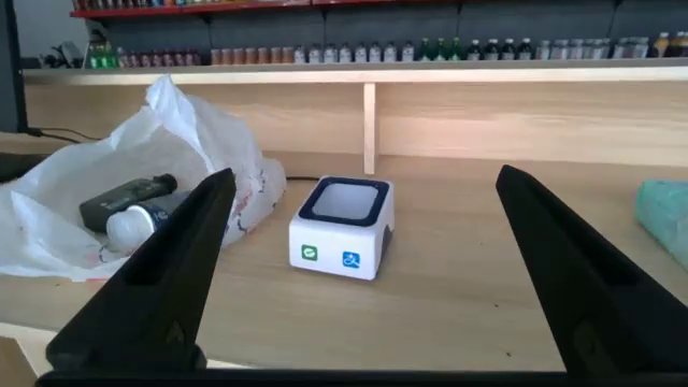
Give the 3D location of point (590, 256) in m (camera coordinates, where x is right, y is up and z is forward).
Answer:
(0.058, -0.015, 0.083)

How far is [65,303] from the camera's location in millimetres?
365

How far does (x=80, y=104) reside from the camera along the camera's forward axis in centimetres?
78.9

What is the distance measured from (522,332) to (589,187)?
37.5 cm

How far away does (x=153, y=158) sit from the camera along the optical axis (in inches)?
22.85

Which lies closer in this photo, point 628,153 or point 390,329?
point 390,329

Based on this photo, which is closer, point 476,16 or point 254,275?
point 254,275

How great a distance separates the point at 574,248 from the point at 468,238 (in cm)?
39.6

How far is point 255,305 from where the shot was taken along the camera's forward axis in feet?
1.182

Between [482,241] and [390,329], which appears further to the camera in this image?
[482,241]

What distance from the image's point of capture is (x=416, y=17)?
1.978 meters

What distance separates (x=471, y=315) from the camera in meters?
0.341

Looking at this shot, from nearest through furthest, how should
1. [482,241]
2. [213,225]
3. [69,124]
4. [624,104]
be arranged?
[213,225], [482,241], [624,104], [69,124]

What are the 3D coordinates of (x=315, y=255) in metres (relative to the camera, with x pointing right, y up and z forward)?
(-0.031, -0.068, 0.387)

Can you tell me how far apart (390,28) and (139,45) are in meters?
1.673

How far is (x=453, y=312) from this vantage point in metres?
0.346

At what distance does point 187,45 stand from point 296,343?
2.460 meters

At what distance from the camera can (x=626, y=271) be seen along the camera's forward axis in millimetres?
77

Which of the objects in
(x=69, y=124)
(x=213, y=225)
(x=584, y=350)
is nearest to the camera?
(x=584, y=350)

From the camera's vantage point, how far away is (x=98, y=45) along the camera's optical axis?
2.234 meters

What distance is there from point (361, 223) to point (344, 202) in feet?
0.165

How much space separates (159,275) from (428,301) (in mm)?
321

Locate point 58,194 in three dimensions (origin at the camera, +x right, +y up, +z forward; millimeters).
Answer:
(-374, -1, 460)
